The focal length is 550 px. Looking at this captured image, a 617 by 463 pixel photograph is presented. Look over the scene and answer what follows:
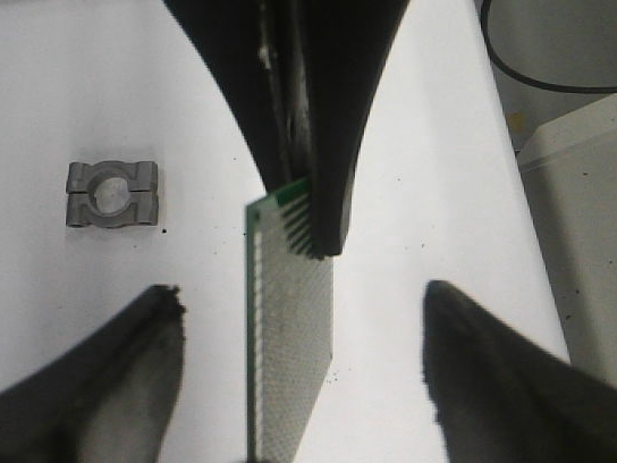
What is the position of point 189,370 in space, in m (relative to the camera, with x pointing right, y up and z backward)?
(-0.066, -0.076, -0.313)

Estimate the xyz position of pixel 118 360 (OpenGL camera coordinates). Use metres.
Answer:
(-0.030, -0.020, -0.089)

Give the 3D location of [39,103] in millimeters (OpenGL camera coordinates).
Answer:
(-173, 82, -351)

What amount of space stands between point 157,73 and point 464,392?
311mm

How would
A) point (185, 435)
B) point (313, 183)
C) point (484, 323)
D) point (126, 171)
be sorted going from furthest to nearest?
point (126, 171)
point (185, 435)
point (313, 183)
point (484, 323)

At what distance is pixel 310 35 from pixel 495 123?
0.26 m

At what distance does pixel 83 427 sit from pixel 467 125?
0.30 metres

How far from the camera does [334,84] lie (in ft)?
0.36

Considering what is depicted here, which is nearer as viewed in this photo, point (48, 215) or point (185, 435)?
point (185, 435)

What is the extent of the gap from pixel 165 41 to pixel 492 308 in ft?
0.85

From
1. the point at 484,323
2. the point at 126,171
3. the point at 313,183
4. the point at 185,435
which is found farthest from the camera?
the point at 126,171

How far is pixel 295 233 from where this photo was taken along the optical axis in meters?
0.12

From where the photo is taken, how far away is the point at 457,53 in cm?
34.5

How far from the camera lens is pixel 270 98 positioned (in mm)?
115

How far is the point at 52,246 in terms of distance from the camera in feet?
1.08

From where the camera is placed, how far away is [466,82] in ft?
1.12

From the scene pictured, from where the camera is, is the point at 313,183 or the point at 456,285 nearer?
the point at 313,183

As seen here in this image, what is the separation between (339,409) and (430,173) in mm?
143

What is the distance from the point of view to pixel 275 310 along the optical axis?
104 millimetres

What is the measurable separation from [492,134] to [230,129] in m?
0.16

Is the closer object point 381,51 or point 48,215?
point 381,51

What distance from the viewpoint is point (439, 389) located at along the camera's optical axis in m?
0.11

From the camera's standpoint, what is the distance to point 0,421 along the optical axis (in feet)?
0.24
